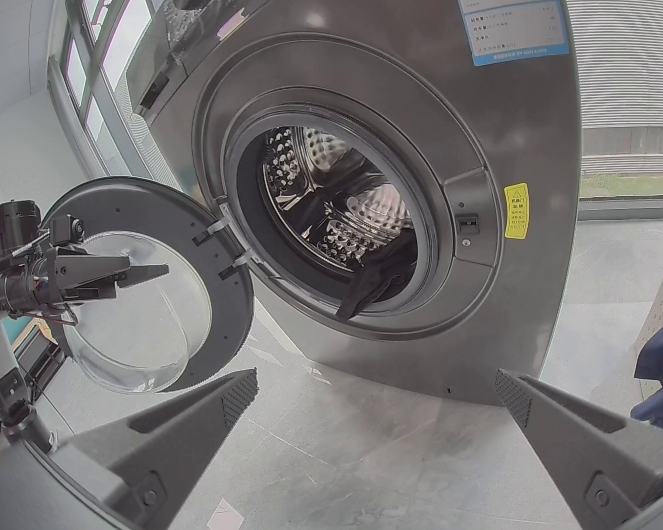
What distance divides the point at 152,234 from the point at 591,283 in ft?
3.405

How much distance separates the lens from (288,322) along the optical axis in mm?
616

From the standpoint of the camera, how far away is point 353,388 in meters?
0.640

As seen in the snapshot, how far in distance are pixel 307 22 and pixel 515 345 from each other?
0.432 metres

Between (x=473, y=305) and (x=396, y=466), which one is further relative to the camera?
(x=396, y=466)

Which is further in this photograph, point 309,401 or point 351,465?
point 309,401

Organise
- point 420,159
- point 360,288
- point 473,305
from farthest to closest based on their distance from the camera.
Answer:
point 360,288 → point 473,305 → point 420,159

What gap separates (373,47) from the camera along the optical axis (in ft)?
0.497

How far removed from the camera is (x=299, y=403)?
26.37 inches

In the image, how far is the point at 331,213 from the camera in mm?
702

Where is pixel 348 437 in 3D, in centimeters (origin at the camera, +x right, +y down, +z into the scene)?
(2.8, 40.7, 54.5)

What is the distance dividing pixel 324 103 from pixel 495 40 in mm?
155

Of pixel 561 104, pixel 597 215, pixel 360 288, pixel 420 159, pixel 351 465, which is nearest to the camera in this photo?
pixel 561 104

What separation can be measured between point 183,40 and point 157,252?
31.9 centimetres

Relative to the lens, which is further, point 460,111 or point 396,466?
point 396,466

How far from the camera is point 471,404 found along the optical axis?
18.71 inches

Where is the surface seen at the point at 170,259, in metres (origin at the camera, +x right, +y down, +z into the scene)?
(-0.277, -0.005, 0.408)

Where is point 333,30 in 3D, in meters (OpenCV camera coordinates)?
(-0.005, -0.183, 0.155)

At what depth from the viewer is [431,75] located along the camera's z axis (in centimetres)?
14.6

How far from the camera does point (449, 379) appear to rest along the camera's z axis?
0.435 metres

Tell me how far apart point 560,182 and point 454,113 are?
0.101 metres

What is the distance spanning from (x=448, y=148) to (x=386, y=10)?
4.67 inches

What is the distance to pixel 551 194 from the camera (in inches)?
6.00
